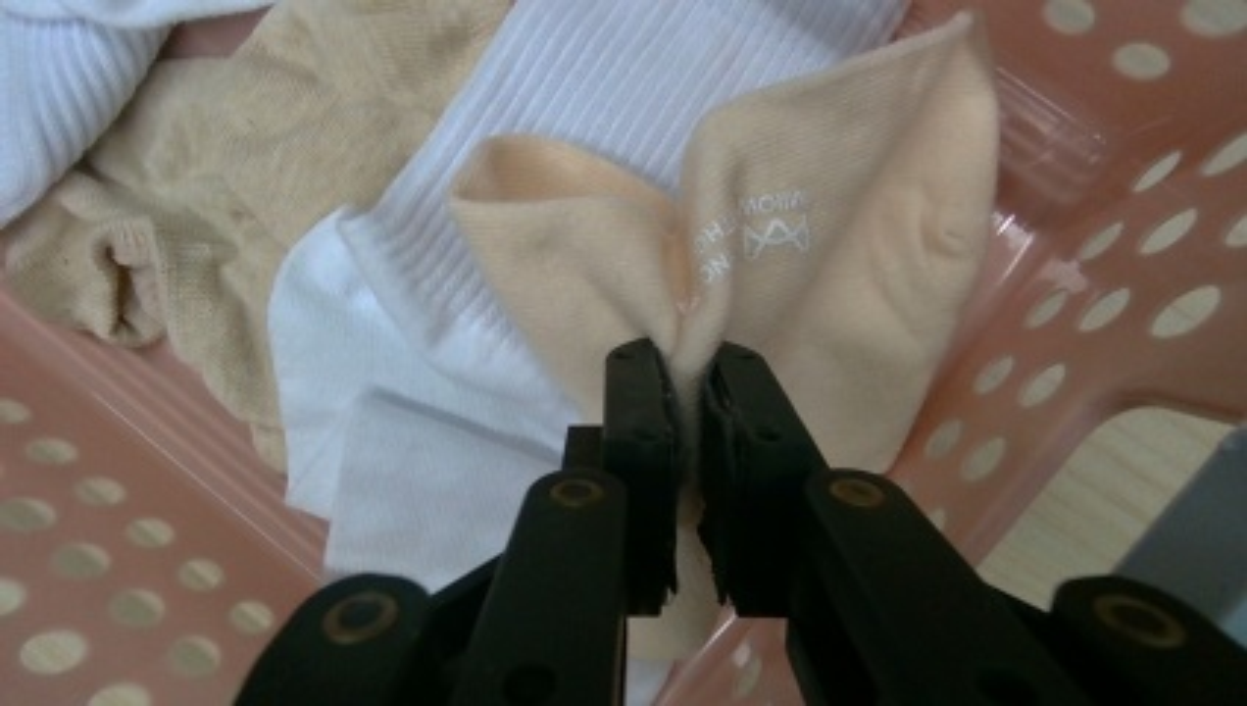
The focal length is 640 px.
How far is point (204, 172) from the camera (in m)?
0.146
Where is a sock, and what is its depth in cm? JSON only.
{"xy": [74, 63], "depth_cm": 13.9}
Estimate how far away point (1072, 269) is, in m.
0.118
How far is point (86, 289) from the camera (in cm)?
14.8
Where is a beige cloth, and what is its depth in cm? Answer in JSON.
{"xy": [807, 257], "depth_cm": 9.3}
